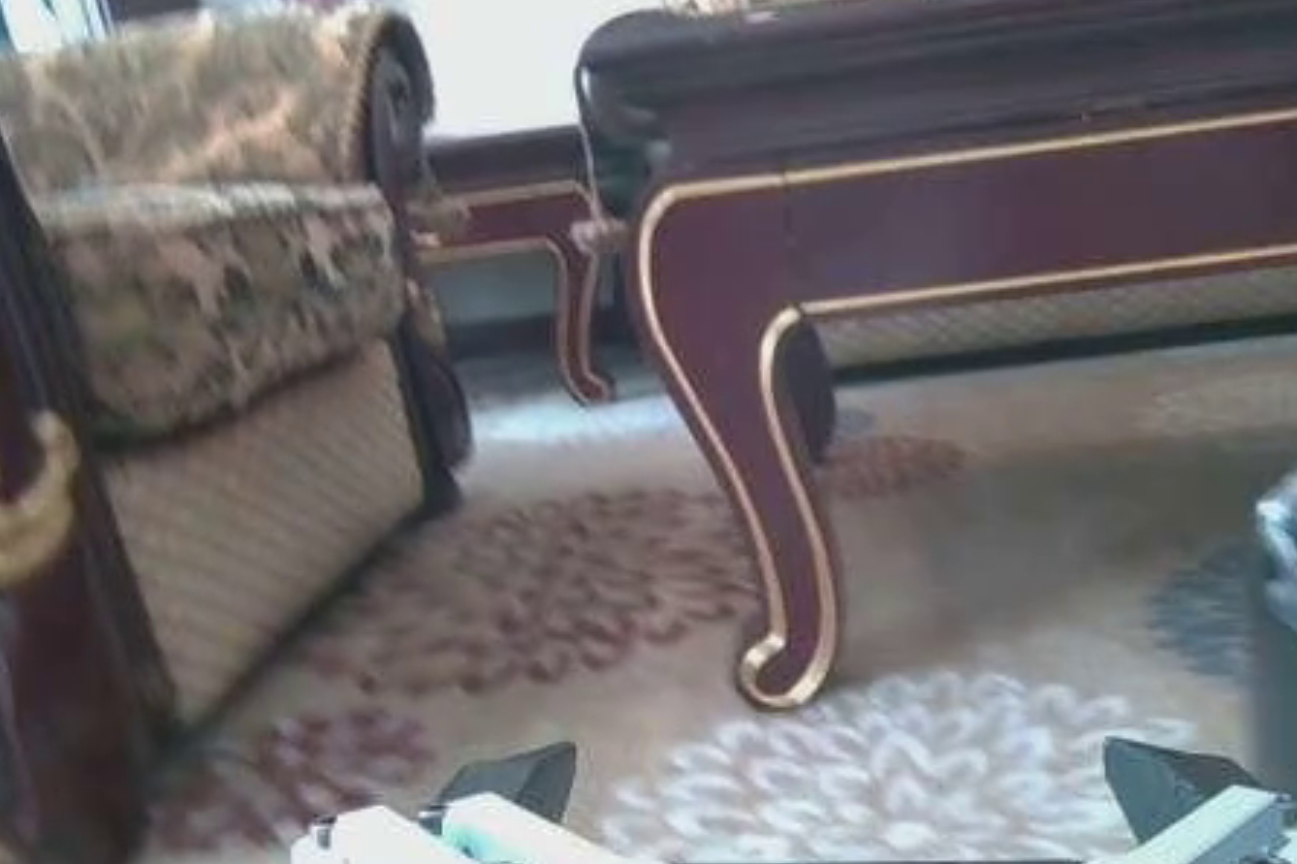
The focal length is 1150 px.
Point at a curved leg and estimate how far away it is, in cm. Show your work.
Location: (716, 327)
Endpoints: (697, 200), (796, 705)
Size in the image = sqrt((796 - 697)^2 + (705 - 200)^2) = 515 px
Actual size ≈ 39.6 cm
Depth = focal length * actual size / size in the image = 1150 * 39.6 / 515 = 88.4 cm
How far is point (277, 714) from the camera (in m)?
1.028
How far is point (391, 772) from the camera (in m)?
0.901
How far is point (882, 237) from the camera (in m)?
0.804
